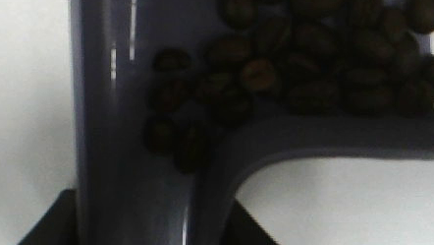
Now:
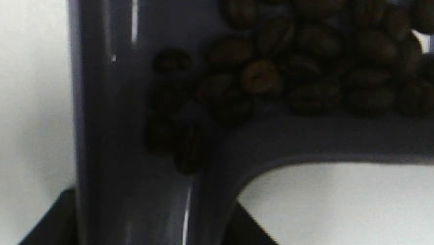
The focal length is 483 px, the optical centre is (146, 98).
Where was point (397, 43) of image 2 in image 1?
moved
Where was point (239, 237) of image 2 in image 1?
on the gripper
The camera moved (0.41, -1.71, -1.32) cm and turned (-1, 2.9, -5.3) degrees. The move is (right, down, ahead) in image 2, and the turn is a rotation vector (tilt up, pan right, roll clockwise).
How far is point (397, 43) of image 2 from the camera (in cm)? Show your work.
In image 1: it moved, so can't triangulate
Estimated depth ~ 11.0 cm
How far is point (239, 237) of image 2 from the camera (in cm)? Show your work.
In image 1: it moves with the camera, so can't triangulate
Estimated depth ~ 9.4 cm
